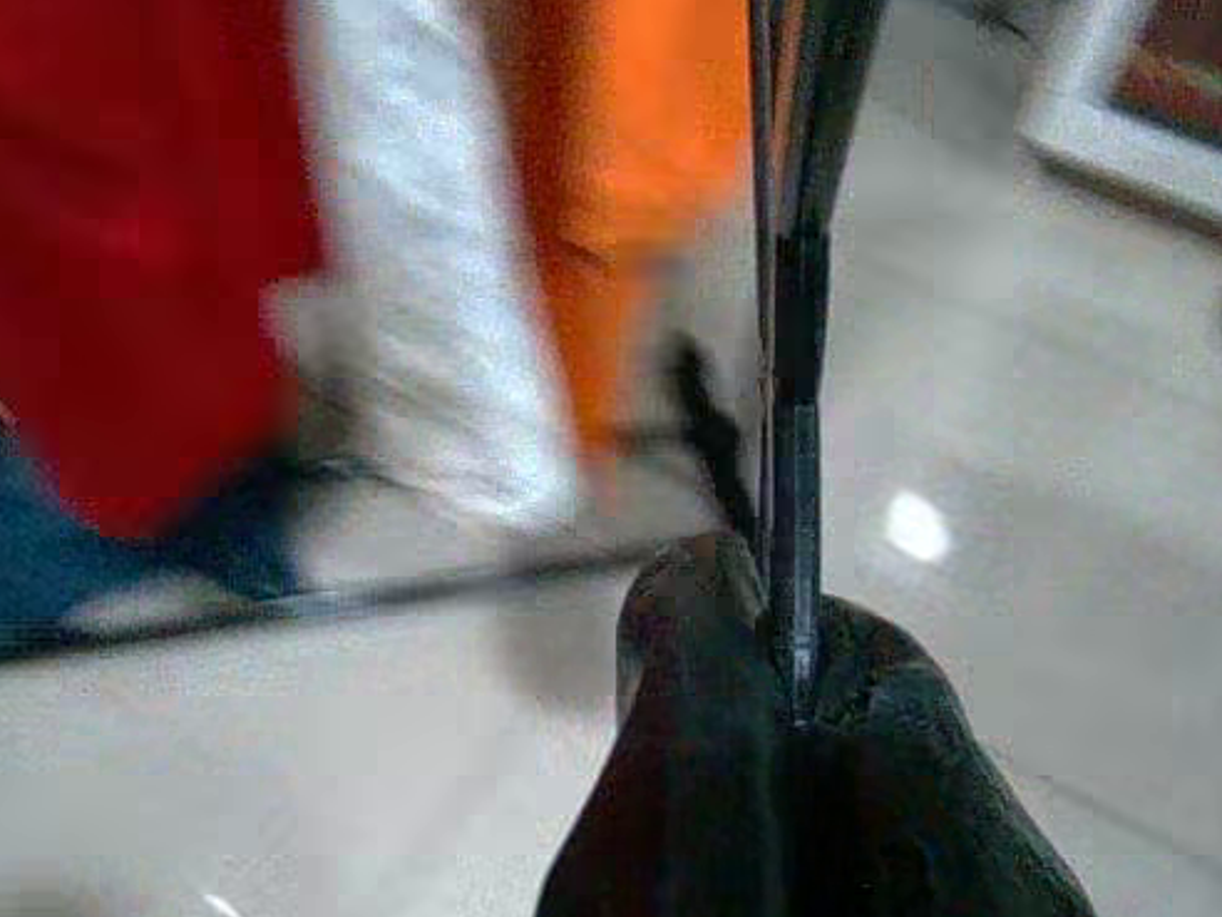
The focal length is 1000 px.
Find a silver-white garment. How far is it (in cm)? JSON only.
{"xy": [443, 346], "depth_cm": 40.2}
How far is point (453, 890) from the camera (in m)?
0.700
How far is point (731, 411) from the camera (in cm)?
97.0
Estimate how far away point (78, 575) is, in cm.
80.4
